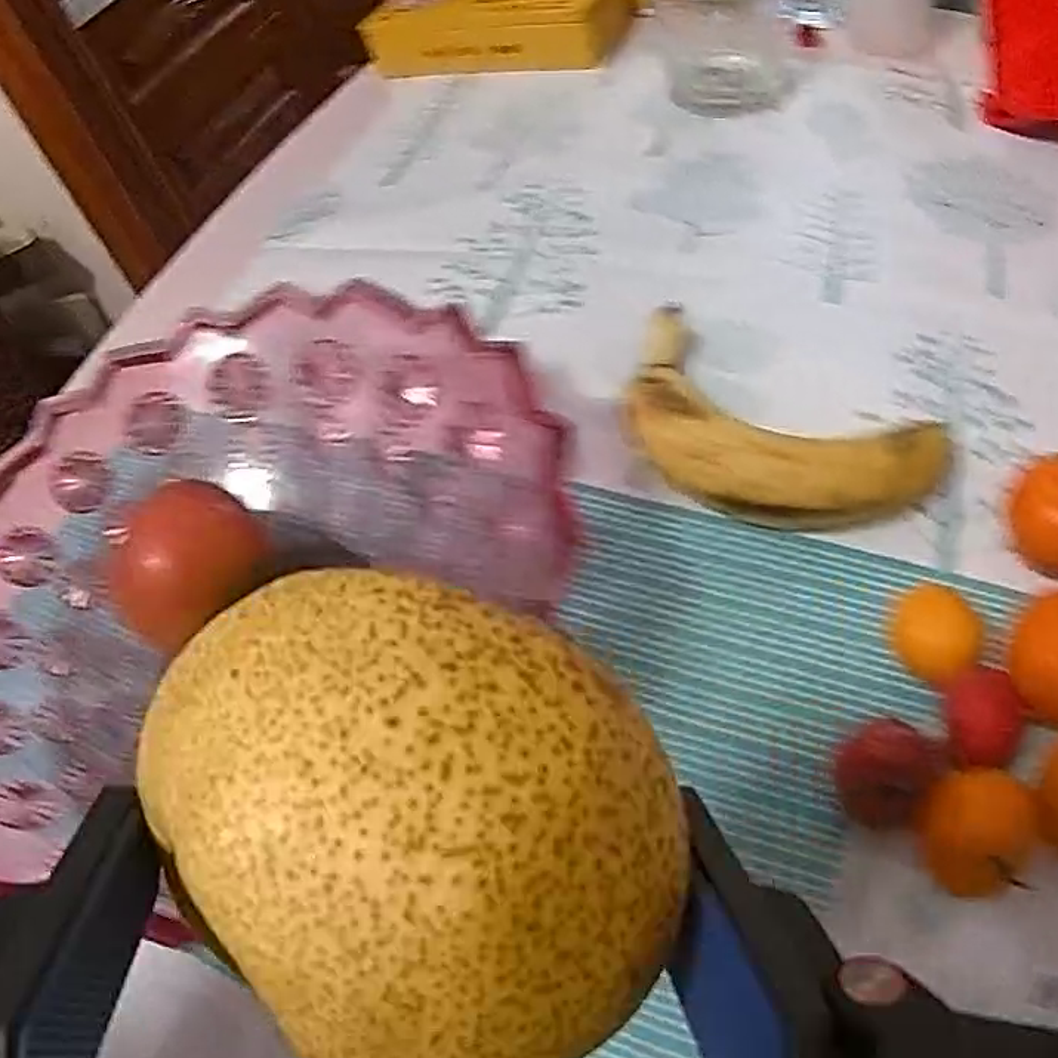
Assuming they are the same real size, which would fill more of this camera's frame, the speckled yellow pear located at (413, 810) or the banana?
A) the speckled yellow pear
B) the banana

A)

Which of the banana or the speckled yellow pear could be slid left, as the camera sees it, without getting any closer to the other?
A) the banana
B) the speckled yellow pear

B)

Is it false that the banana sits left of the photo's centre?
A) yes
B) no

A)

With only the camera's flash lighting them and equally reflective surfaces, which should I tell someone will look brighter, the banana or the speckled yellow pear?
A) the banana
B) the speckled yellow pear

B)

